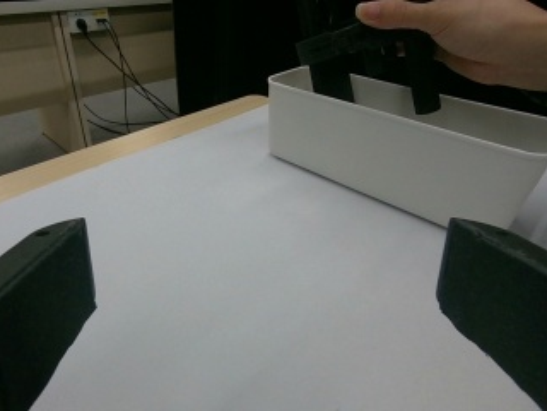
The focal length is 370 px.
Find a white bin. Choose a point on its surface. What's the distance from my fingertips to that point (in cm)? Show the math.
Where the fingertips would meet: pixel (267, 230), depth: about 11.4 cm
White bin: pixel (450, 163), depth: about 31.9 cm
Ahead = object depth - fingertip depth = 31.9 - 11.4 = 20.5 cm
Right of the fingertips: about 17.6 cm
Down from the fingertips: about -4.4 cm
Distance = sqrt(ahead^2 + right^2 + down^2) = sqrt(20.5^2 + 17.6^2 + (-4.4)^2) = 27.4 cm
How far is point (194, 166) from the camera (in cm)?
44.6
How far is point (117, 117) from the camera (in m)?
2.265
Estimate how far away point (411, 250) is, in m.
0.331
